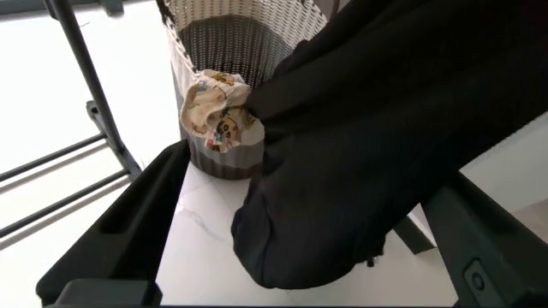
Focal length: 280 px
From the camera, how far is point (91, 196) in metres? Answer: About 0.726 meters
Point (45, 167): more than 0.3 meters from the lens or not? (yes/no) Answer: Yes
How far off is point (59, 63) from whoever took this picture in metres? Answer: About 0.913 meters
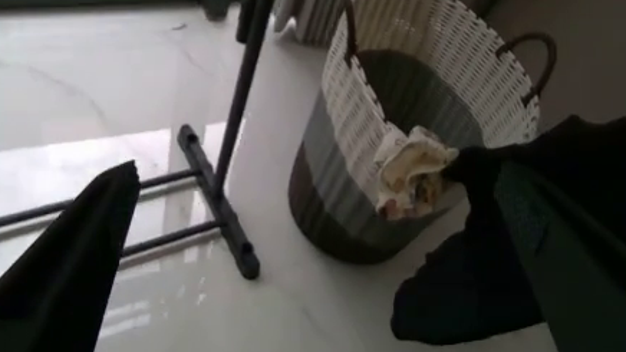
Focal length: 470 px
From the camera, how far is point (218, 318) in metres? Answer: About 0.873 meters
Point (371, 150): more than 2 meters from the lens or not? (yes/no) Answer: No
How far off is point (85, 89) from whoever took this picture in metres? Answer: About 1.083 meters
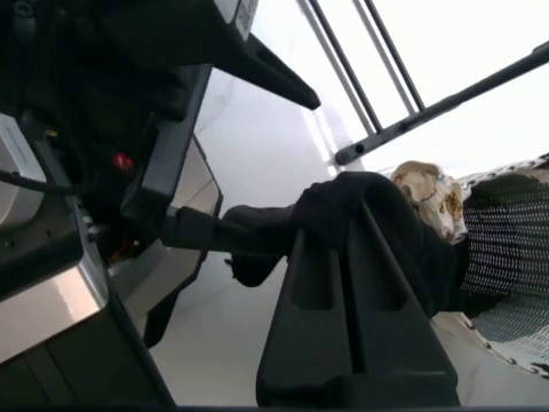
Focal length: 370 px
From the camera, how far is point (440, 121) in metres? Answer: About 0.985 meters
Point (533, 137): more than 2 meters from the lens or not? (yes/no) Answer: No
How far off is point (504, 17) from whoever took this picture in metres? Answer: About 1.019 meters
